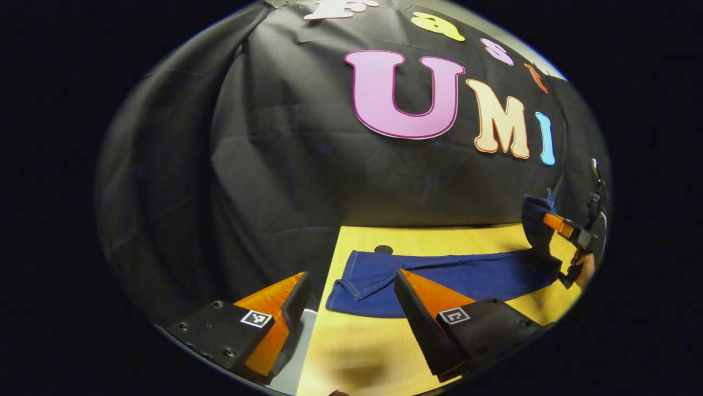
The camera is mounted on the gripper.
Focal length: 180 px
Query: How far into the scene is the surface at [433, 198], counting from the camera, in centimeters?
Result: 51.6 cm
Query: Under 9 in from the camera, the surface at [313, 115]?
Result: no
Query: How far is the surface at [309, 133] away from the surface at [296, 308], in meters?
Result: 0.456 m
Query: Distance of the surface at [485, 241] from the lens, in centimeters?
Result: 47.6 cm
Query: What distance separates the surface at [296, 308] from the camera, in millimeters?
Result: 98 mm
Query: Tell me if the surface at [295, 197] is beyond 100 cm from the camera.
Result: no
